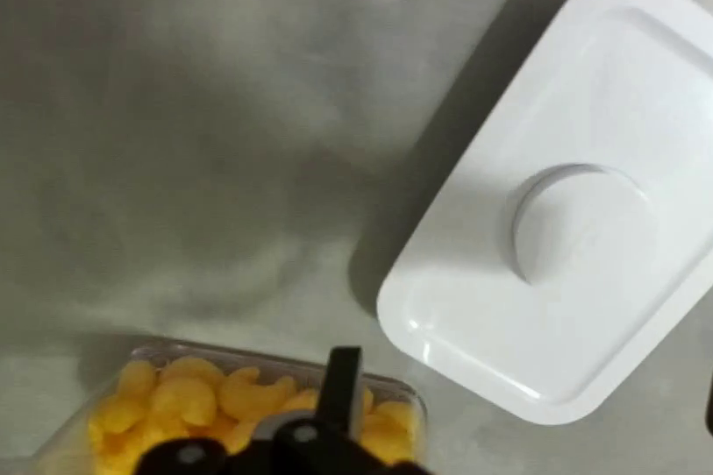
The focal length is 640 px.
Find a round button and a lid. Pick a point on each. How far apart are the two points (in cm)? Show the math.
Round button: at (586, 223), depth ≈ 24.1 cm
Lid: at (645, 149), depth ≈ 23.2 cm
Difference in the image plane ≈ 3.2 cm
Depth difference = 24.1 - 23.2 = 0.9 cm
Distance = sqrt(difference in the image plane^2 + depth difference^2) = sqrt(3.2^2 + 0.9^2) = 3.3 cm
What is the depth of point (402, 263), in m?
0.26
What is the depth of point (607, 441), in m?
0.32
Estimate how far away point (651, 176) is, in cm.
23.5
